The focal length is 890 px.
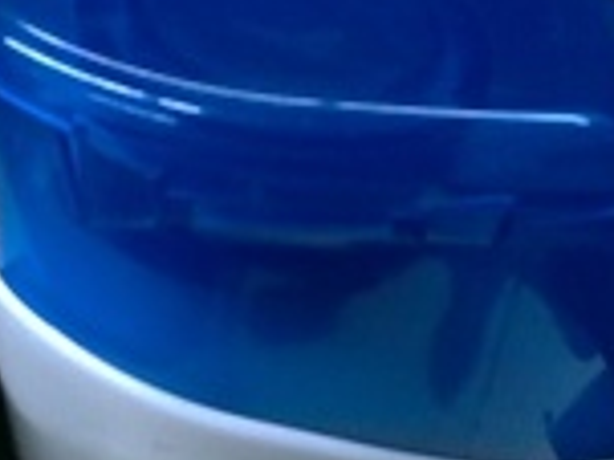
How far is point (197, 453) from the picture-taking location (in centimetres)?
6.5

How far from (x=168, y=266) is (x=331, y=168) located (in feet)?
0.042

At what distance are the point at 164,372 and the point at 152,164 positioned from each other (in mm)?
16

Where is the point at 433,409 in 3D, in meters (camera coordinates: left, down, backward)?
(-0.009, 0.013, -0.065)

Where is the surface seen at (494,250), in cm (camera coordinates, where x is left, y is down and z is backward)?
(-1.2, 0.1, -6.0)

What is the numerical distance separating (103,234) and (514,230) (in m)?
0.027

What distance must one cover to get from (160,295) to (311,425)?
15mm

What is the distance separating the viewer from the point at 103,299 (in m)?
0.061

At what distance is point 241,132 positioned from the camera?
2.19 inches

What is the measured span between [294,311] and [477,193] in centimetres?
1.4

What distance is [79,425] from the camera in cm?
6.7

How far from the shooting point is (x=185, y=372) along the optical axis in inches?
2.46

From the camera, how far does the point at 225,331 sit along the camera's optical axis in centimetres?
6.1

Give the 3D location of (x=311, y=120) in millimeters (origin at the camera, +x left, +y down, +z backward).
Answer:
(0, -7, -56)

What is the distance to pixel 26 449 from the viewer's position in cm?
7.5

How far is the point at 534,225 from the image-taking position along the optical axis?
0.197ft

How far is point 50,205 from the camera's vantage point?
6.0cm
